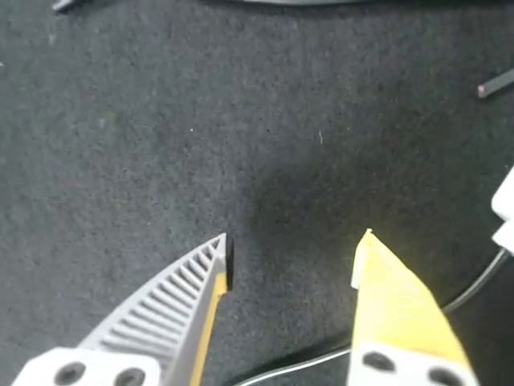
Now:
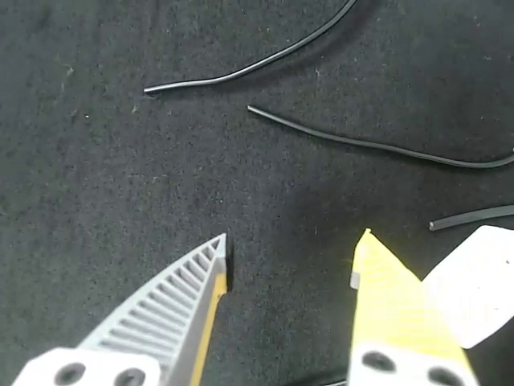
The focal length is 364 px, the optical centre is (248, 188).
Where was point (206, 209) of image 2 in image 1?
[177, 146]
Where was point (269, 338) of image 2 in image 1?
[292, 283]
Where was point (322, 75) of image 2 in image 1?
out of view
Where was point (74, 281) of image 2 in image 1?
[50, 265]
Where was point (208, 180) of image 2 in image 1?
[169, 108]
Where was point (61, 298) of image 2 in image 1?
[43, 287]
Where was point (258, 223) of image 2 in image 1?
[246, 149]
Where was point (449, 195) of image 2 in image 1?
[499, 47]
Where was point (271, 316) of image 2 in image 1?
[288, 258]
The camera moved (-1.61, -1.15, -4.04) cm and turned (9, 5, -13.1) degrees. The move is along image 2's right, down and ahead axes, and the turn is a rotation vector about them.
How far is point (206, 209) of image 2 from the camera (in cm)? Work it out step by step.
Match in image 1: (177, 146)
Lens distortion: small
With the camera's turn undone = (177, 146) rotated by (-9, -5, 13.1) degrees = (149, 184)
Parallax in x = 149 − 206 = -57 px
Pixels from centre = 149 − 248 = -99 px
Depth = (focal length × move right − pixels from centre × move ahead) / parallax = (364 × (-1.61) − (-99) × (-4.04)) / (-57) = (-586.04 − 399.96) / (-57) = -986 / (-57) = 17.3 cm
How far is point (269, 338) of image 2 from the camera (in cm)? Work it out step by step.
Match in image 1: (292, 283)
Lens distortion: small
With the camera's turn undone = (292, 283) rotated by (-9, -5, 13.1) degrees = (231, 351)
Parallax in x = 231 − 269 = -38 px
Pixels from centre = 231 − 248 = -17 px
Depth = (focal length × move right − pixels from centre × move ahead) / parallax = (364 × (-1.61) − (-17) × (-4.04)) / (-38) = (-586.04 − 68.68) / (-38) = -654.72 / (-38) = 17.2 cm
